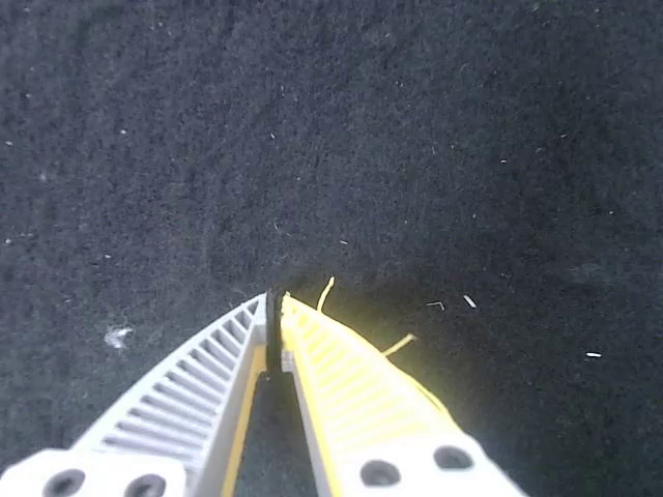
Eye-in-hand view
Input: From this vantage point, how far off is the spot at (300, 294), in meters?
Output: Roughly 0.134 m from the viewpoint.
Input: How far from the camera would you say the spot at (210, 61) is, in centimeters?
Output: About 13.4 cm.
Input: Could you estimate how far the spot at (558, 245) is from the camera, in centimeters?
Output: It's roughly 13.8 cm from the lens.
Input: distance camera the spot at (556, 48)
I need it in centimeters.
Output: The spot at (556, 48) sits about 14.1 cm away.
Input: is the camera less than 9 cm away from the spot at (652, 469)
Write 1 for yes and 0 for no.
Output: 0
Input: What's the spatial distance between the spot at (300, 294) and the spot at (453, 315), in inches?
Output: Just about 1.7 in.
